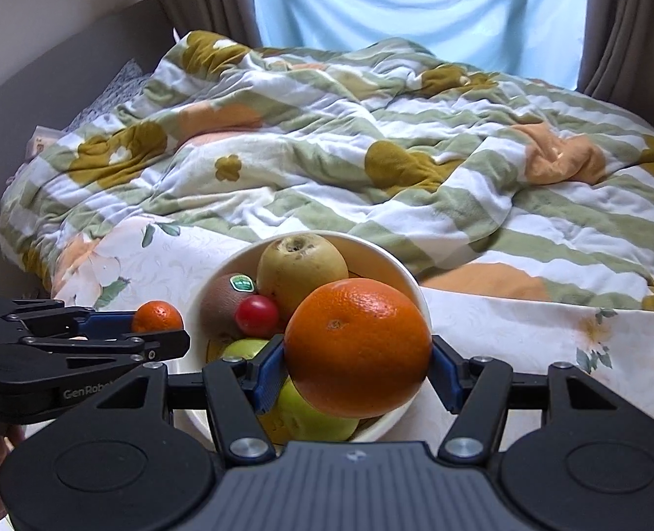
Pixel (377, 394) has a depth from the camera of 11 cm.
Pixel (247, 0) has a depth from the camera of 115 cm.
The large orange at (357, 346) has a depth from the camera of 11 cm.
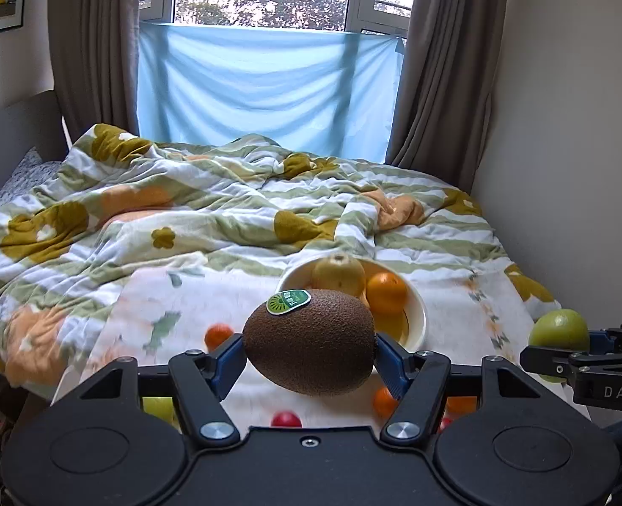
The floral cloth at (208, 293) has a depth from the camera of 42 cm.
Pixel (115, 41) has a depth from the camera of 97 cm.
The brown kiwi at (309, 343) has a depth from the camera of 12 cm.
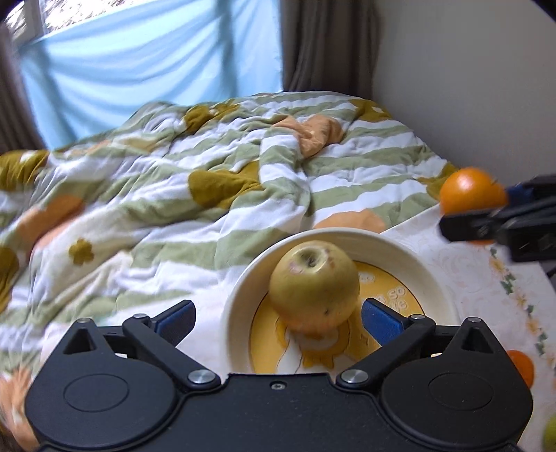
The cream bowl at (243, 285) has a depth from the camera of 21 cm.
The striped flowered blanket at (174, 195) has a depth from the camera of 54 cm.
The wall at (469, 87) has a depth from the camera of 58 cm.
